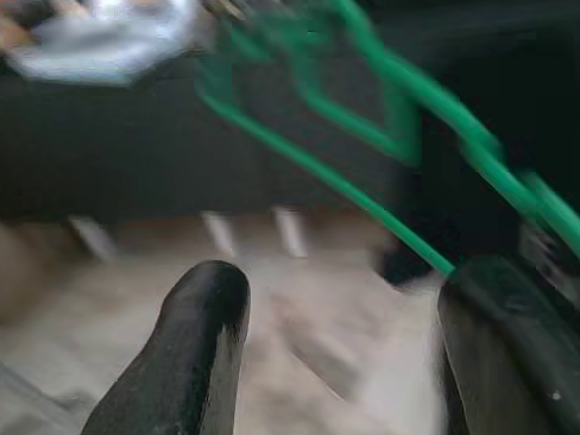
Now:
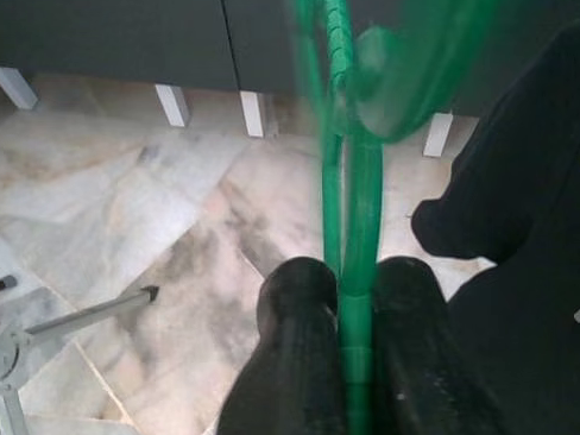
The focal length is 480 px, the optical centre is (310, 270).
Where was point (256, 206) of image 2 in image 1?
[303, 312]
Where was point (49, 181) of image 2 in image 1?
[122, 312]
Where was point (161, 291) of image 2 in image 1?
hidden
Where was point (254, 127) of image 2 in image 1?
[297, 249]
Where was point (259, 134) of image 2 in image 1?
[301, 255]
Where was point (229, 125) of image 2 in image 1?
[276, 252]
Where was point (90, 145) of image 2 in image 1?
[158, 280]
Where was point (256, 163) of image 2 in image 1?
[301, 278]
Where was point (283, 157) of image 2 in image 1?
[324, 270]
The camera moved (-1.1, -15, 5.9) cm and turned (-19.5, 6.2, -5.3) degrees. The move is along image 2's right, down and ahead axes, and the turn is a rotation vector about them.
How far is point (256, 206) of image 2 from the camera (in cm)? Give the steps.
Same point in image 1: (303, 312)
Lens distortion: small
Corrected for the turn = (303, 312) rotated by (19.5, -6.2, 5.3) degrees = (253, 142)
Disparity in y = 142 - 206 = -64 px
Pixels from centre = 142 - 270 = -128 px
Depth = (focal length × move down - pixels from centre × move ahead) / disparity = (480 × (-15) - (-128) × 5.9) / (-64) = (-7200 - (-755.2)) / (-64) = -6444.8 / (-64) = 100.7 cm
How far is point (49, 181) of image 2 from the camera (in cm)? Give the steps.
Same point in image 1: (122, 312)
Lens distortion: small
Corrected for the turn = (122, 312) rotated by (19.5, -6.2, 5.3) degrees = (55, 122)
Disparity in y = 122 - 181 = -59 px
Pixels from centre = 122 - 270 = -148 px
Depth = (focal length × move down - pixels from centre × move ahead) / disparity = (480 × (-15) - (-148) × 5.9) / (-59) = (-7200 - (-873.2)) / (-59) = -6326.8 / (-59) = 107.2 cm
